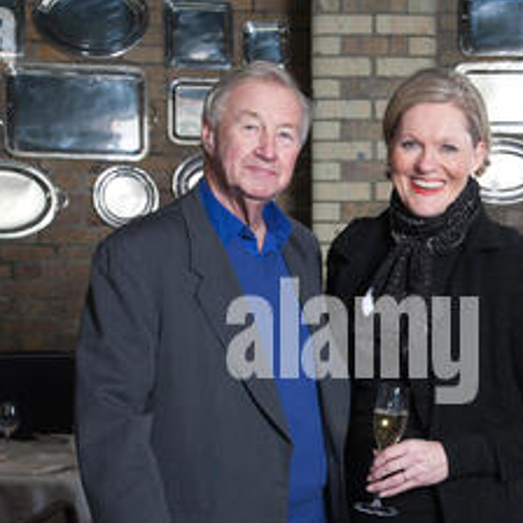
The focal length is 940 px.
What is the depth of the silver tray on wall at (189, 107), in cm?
468.0
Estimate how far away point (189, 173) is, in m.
4.707
